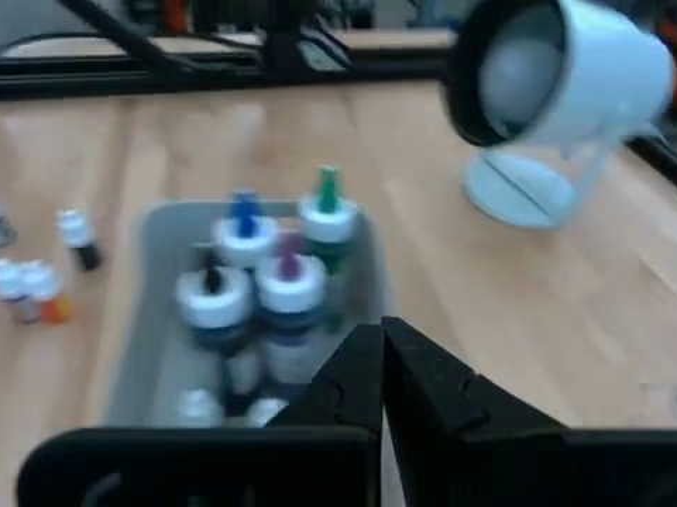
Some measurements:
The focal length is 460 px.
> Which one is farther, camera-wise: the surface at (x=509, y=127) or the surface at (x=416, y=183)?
Of the two, the surface at (x=509, y=127) and the surface at (x=416, y=183), the farther is the surface at (x=416, y=183).
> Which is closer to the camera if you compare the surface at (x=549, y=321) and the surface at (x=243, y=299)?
Of the surface at (x=549, y=321) and the surface at (x=243, y=299), the lower depth value goes to the surface at (x=243, y=299).
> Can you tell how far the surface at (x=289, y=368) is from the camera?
By my estimate, the surface at (x=289, y=368) is 236 mm from the camera.
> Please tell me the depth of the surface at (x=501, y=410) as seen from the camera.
The surface at (x=501, y=410) has a depth from the camera of 63 mm.
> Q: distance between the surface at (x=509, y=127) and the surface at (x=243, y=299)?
The estimated distance from the surface at (x=243, y=299) to the surface at (x=509, y=127) is 251 mm.
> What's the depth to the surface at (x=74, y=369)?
The surface at (x=74, y=369) sits 280 mm from the camera.
